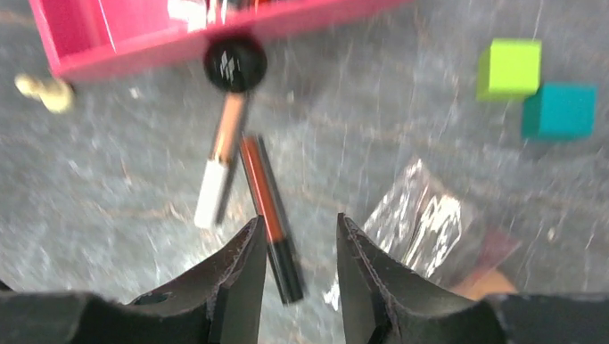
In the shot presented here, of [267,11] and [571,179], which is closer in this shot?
[267,11]

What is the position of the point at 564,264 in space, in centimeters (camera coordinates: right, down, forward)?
(14.4, 5.1, 20.9)

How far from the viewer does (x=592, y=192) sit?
210 mm

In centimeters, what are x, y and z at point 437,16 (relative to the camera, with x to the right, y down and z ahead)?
(7.9, -9.2, 22.9)

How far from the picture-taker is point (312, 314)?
0.750ft

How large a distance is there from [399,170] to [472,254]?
61 mm

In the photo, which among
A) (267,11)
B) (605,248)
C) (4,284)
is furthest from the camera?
(4,284)

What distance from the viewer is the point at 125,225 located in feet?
0.825

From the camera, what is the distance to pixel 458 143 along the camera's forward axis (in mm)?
222

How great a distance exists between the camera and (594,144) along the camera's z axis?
8.32 inches

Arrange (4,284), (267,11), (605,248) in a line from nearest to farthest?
(267,11) < (605,248) < (4,284)

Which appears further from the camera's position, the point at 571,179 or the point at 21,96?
the point at 21,96

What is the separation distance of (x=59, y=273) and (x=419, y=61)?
0.270 metres

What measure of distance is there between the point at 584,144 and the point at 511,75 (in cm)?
6.2

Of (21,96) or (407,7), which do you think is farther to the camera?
(21,96)

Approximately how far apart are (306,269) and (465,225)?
94mm

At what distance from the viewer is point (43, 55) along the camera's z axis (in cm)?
27.0

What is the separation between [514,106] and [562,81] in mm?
29

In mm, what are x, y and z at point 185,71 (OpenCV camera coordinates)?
(-78, -65, 252)

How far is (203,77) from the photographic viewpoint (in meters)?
0.250

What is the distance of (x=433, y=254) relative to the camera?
21.2 centimetres

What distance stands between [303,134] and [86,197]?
0.502 feet

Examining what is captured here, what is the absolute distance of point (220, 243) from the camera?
9.47 inches
